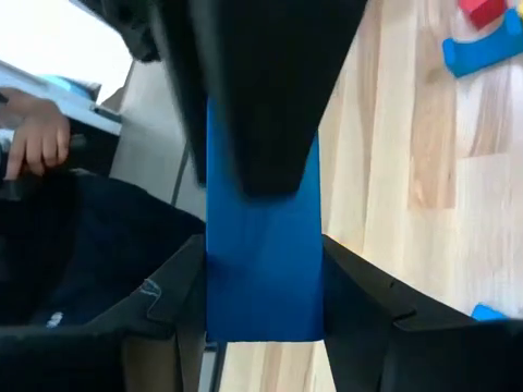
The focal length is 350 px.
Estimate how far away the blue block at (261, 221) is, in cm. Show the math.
Actual size ≈ 2.8 cm
Edge pixels: (207, 221), (319, 221)
Size in the image = 319 - 207 = 112 px
Distance from the camera = focal length · actual size / size in the image = 350 · 2.8 / 112 = 8.7 cm
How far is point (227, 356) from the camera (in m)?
0.471
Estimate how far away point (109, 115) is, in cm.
372.3
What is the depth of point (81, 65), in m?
3.525
